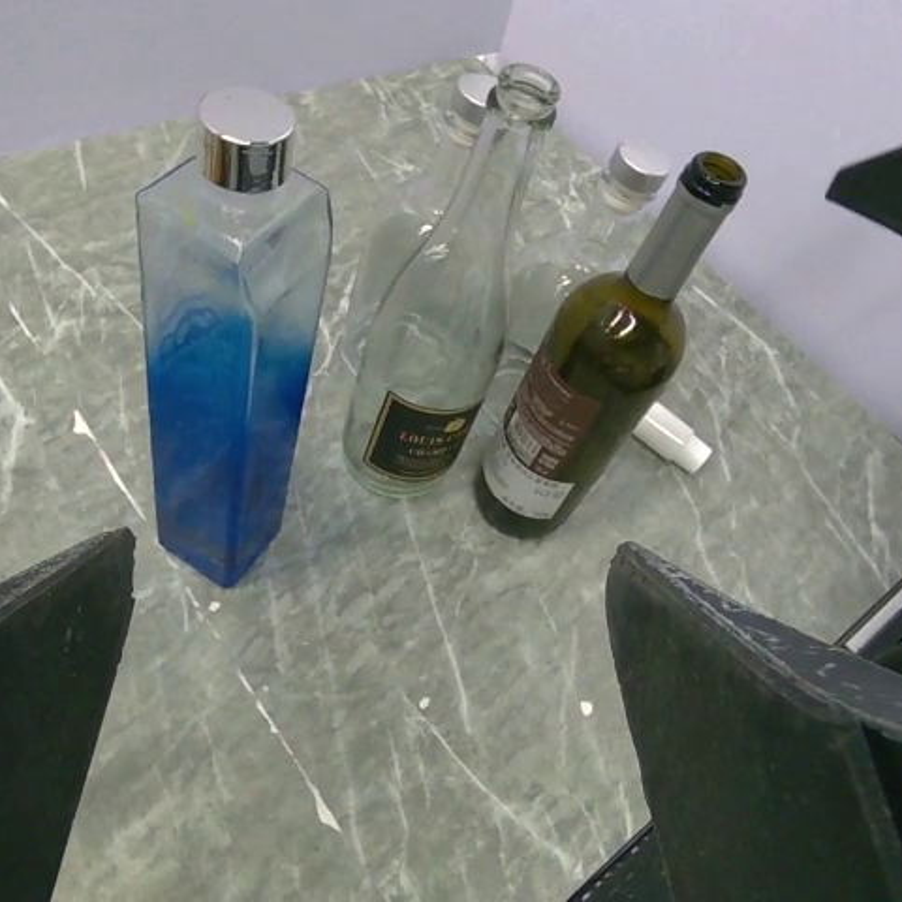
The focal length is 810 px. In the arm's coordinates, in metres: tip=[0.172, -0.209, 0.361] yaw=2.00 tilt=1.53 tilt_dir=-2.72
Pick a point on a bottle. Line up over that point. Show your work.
Bottle: pixel (235, 211)
Where the gripper would land: (232, 875)
Gap right in the picture: about -0.041 m
Gap up in the picture: about 0.170 m
Picture right, in the arm's axes = (cos(yaw), sin(yaw)) = (cos(2.00), sin(2.00)) = (-0.416, 0.909)
Picture up, in the arm's axes = (-sin(yaw), cos(yaw)) = (-0.909, -0.416)
Move = gap right * picture right + gap up * picture up = -0.041 * (-0.416, 0.909) + 0.170 * (-0.909, -0.416) = (-0.137, -0.108) m
Target = tip + move = (0.172, -0.209) + (-0.137, -0.108) = (0.035, -0.317) m
Length of the move = sqrt((-0.137)^2 + (-0.108)^2) = 0.174 m
Lined up before the move (within 0.02 m)? 0.174 >= 0.02, so no
